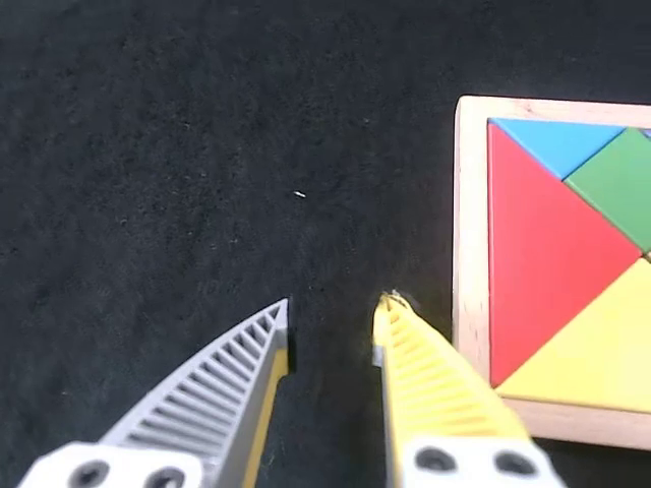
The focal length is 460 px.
Between point column 447, row 291 and point column 45, row 132, the nearer to the camera turns out to be point column 447, row 291.
The depth of point column 95, row 278 is 7in.
From the viewpoint of this photo, point column 336, row 109 is 7in away.
The distance from point column 45, row 132 to point column 447, row 291 is 7in.
